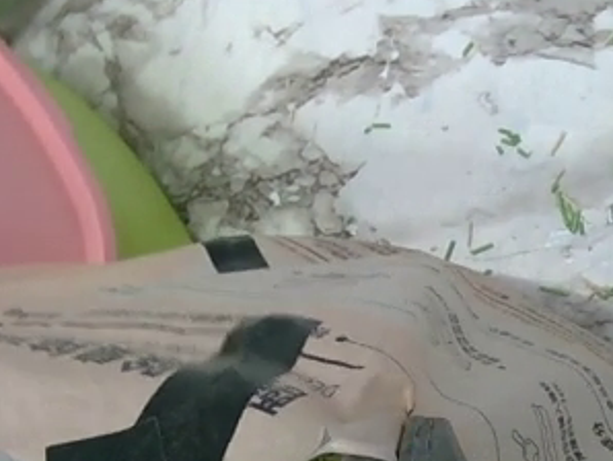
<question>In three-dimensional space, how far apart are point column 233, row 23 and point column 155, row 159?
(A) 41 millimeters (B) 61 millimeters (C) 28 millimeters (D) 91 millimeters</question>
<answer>D</answer>
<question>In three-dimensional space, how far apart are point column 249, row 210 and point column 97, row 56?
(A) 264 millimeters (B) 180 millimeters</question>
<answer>B</answer>
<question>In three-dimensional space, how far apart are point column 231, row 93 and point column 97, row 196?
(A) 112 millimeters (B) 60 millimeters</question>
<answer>A</answer>
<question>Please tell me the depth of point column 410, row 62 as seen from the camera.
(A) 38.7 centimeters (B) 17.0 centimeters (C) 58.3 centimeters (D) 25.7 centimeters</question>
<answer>A</answer>
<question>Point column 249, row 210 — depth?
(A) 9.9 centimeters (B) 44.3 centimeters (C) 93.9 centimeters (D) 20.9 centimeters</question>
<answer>B</answer>
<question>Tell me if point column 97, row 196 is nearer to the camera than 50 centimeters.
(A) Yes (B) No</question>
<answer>A</answer>
